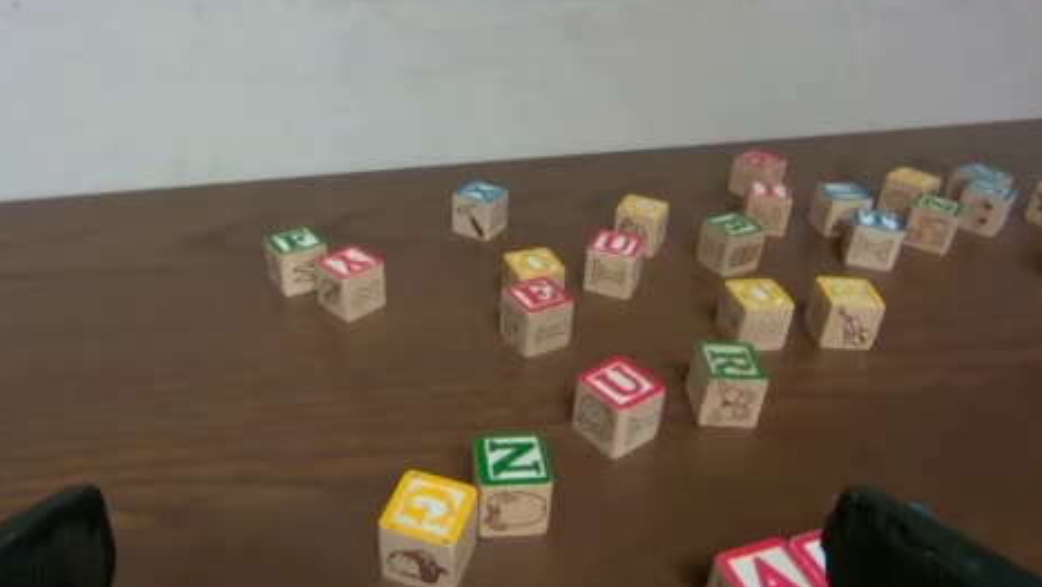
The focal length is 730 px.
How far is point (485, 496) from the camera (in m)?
0.284
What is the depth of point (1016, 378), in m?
0.390
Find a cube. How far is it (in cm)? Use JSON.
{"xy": [425, 523], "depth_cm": 26.6}
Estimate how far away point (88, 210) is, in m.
0.558
